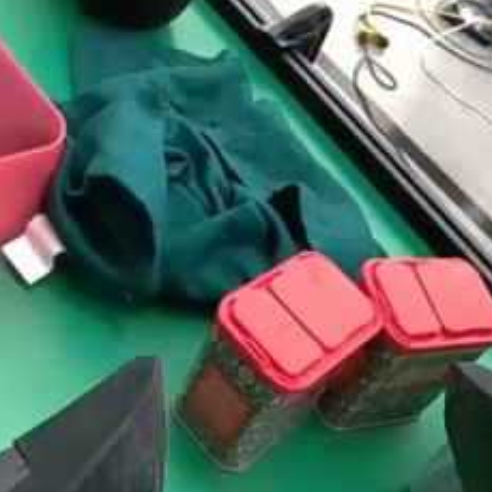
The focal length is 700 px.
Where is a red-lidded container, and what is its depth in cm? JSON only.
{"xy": [297, 319], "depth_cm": 28.1}
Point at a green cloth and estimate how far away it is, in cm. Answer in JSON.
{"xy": [192, 196], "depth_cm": 37.5}
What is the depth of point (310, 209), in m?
0.372
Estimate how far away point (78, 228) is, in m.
0.333
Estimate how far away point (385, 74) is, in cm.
235.7
